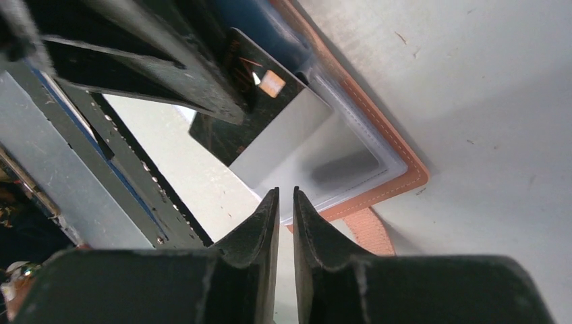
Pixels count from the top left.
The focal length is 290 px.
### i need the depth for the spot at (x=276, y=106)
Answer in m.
Maybe 0.135m.

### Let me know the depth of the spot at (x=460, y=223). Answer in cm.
13.6cm, roughly.

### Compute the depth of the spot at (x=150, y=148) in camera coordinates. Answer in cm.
It's roughly 24.8cm from the lens.

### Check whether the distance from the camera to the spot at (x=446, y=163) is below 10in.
yes

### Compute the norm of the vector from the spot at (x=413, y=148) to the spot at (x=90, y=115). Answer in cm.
I'd say 28.1cm.

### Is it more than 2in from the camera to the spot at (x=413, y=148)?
yes

